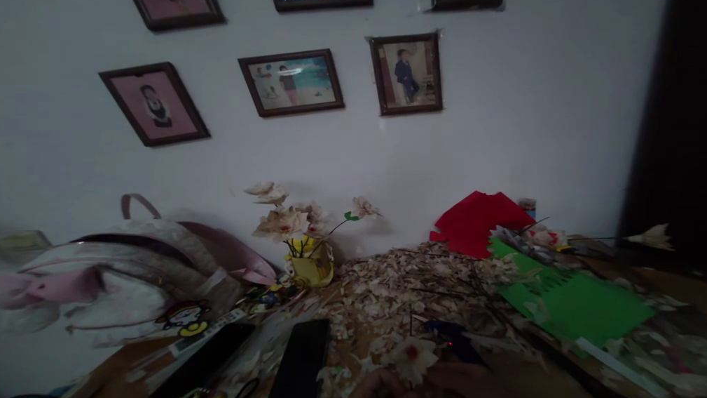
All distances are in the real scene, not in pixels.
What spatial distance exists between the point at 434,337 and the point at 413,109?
0.618m

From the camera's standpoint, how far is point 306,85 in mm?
526

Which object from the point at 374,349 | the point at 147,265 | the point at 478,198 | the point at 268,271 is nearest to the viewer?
the point at 374,349

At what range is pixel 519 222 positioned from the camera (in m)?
0.580

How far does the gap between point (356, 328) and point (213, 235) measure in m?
0.494

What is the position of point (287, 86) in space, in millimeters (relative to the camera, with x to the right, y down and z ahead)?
(-145, -342, 533)

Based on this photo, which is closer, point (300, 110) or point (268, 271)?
point (300, 110)

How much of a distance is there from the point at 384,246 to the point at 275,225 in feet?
1.277

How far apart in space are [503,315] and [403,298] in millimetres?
193

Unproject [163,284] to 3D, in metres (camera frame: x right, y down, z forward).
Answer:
(-0.336, 0.206, 0.450)

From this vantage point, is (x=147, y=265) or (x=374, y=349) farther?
(x=147, y=265)

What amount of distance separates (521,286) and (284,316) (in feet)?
1.678

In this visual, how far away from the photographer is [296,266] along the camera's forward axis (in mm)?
574

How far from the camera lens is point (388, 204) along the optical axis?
0.628 meters

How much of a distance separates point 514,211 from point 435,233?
252mm

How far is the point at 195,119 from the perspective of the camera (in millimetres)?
575

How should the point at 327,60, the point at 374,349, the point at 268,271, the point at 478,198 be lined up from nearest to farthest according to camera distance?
the point at 374,349
the point at 327,60
the point at 478,198
the point at 268,271

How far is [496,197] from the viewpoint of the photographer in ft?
1.923

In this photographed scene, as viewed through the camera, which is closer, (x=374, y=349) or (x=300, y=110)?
(x=374, y=349)

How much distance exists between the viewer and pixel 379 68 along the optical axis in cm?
50.1

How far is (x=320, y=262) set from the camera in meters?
0.573

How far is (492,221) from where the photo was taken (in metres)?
0.602

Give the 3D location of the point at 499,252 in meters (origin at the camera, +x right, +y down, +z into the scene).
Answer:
(0.392, 0.193, 0.535)
